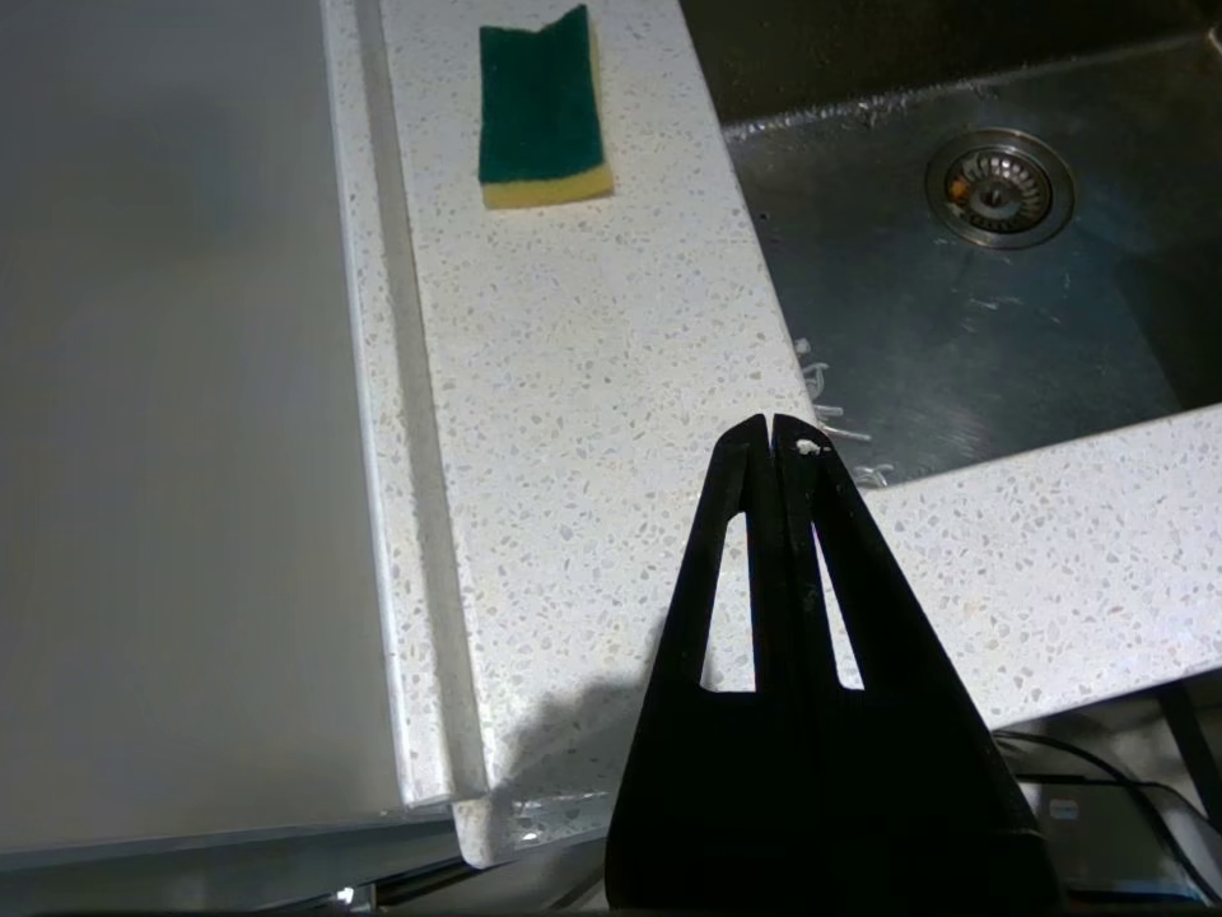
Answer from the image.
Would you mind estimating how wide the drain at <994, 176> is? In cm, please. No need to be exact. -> Roughly 12 cm
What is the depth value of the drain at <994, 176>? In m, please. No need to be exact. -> Roughly 0.67 m
